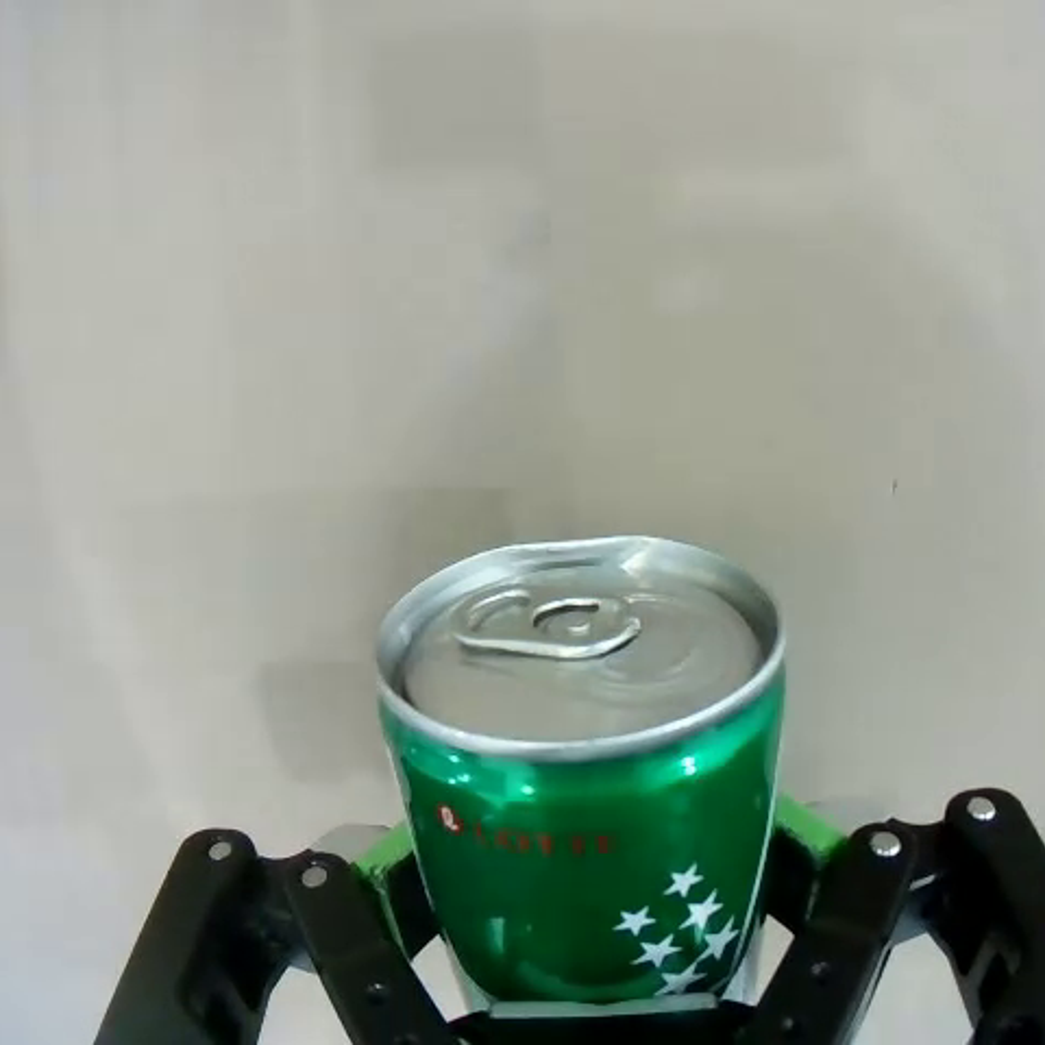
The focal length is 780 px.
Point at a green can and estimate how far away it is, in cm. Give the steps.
Pixel: (584, 691)
Opposite edges: (397, 770), (776, 770)
Size in pixels = 776 - 397 = 379 px
Real size ~ 4.7 cm
Distance = focal length * real size / size in pixels = 780 * 4.7 / 379 = 9.7 cm
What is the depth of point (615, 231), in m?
0.12
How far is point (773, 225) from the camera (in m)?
0.12
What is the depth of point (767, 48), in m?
0.11
